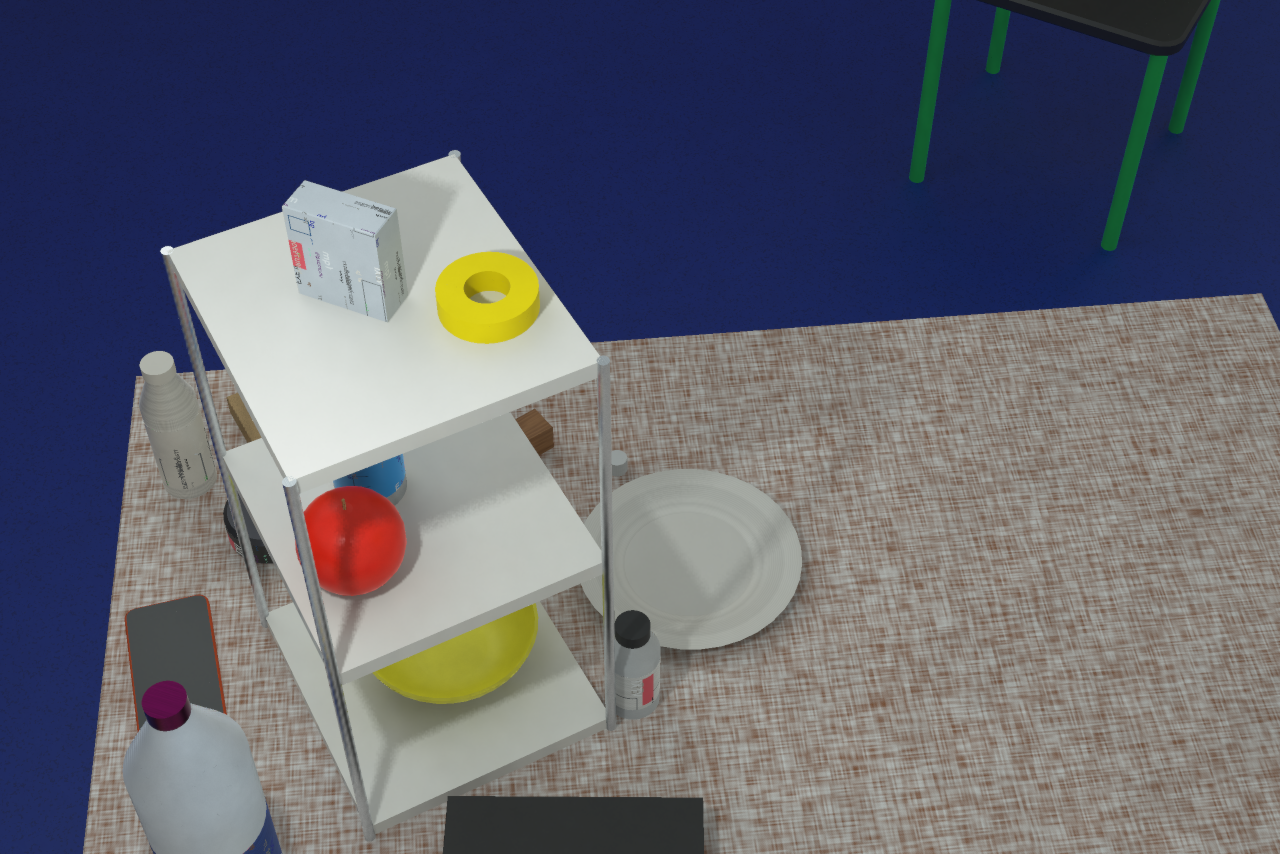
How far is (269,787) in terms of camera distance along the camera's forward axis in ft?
4.98

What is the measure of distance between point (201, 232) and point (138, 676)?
185.3 centimetres

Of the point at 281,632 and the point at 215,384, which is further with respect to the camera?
the point at 215,384

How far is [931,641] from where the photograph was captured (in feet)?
5.30

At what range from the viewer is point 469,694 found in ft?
4.96

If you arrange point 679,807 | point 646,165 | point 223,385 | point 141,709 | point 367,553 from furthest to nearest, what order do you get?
point 646,165 > point 223,385 > point 141,709 > point 679,807 > point 367,553

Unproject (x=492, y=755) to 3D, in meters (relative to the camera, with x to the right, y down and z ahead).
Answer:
(-0.124, 0.277, 1.521)

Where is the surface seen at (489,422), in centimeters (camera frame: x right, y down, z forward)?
(-12.3, -0.4, 147.3)

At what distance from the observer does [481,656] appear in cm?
158.2

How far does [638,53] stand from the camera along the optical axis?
3659 millimetres

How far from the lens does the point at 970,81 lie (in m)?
3.60

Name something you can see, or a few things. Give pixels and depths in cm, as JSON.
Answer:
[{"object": "phone", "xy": [174, 651], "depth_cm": 159.8}, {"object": "bottle", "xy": [636, 666], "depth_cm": 150.4}]

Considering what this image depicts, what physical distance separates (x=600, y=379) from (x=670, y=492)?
1.660 feet

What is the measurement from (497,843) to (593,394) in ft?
1.72

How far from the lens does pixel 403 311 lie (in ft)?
4.08

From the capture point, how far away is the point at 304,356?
121.6 centimetres

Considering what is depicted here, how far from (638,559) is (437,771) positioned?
286 millimetres

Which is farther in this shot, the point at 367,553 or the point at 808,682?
the point at 808,682
